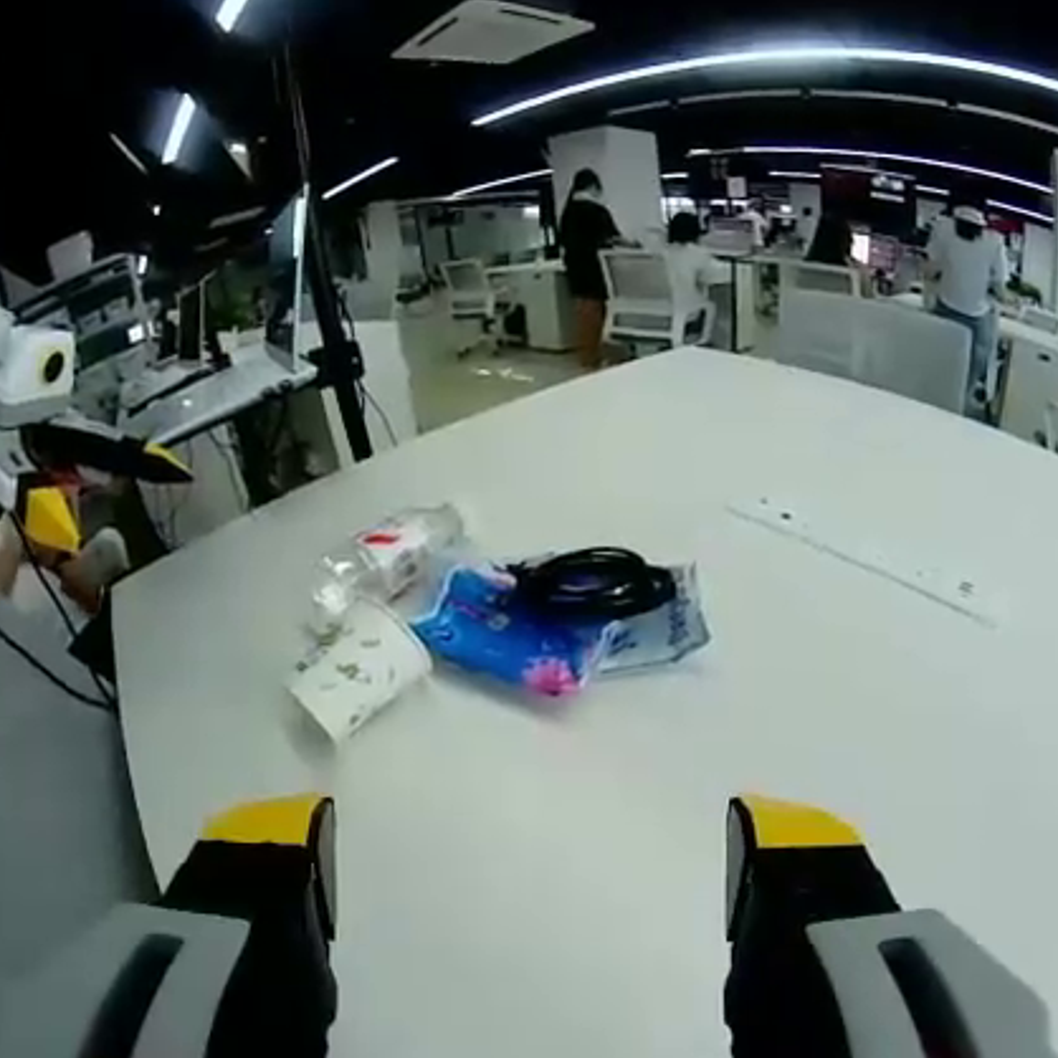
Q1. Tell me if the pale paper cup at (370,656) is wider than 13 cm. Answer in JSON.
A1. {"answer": false}

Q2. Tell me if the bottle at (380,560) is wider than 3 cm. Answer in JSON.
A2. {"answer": true}

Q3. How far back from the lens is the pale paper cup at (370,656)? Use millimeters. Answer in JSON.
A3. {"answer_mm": 315}

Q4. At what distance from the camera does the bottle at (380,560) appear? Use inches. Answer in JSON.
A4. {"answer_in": 16.4}

